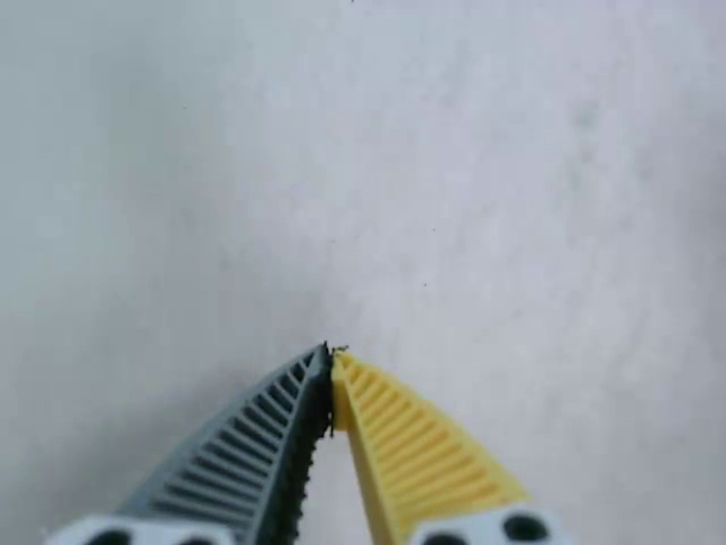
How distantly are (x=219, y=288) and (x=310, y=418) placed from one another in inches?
2.70

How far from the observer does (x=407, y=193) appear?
0.17m

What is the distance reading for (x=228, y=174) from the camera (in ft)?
0.57

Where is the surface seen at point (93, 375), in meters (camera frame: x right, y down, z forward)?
(-0.083, 0.031, 0.157)

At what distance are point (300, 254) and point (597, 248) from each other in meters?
0.09

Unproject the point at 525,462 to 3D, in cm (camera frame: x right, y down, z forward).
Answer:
(4.6, 5.3, 14.5)

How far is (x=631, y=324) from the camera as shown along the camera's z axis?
0.15m

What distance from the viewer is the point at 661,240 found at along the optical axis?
0.531ft

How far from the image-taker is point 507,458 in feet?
0.48

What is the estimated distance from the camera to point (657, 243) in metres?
0.16

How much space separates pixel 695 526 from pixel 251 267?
14.8 centimetres

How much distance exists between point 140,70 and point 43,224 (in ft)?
0.21

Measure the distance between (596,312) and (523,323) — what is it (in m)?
0.02

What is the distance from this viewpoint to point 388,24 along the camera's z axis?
0.19 metres

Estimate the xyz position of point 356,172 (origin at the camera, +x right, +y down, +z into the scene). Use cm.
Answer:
(-0.3, -3.4, 17.1)

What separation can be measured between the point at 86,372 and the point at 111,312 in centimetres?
1.9

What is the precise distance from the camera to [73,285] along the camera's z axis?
164 mm

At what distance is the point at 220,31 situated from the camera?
0.617 feet
